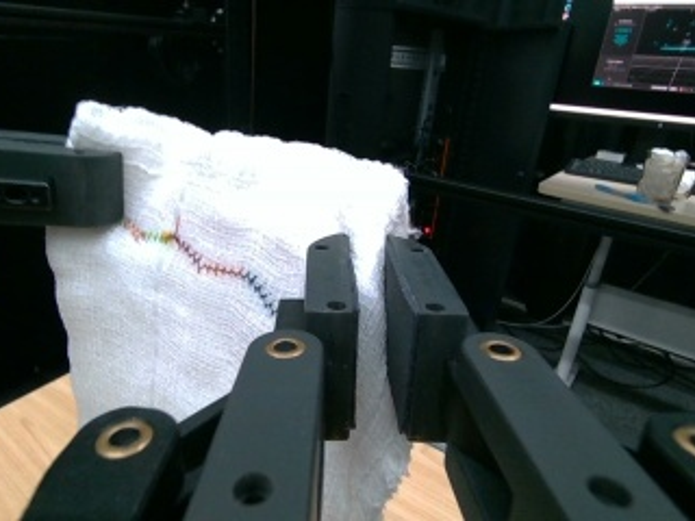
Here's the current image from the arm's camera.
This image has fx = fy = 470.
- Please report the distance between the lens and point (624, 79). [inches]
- It's roughly 51.3 inches from the lens.
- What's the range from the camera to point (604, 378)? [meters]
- Estimated at 1.682 meters.
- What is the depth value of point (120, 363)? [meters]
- Maybe 0.151 meters.
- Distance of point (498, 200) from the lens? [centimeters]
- Looks like 102.2 centimeters.
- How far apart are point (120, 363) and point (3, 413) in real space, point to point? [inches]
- It comes to 19.1 inches.
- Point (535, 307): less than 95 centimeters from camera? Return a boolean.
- false
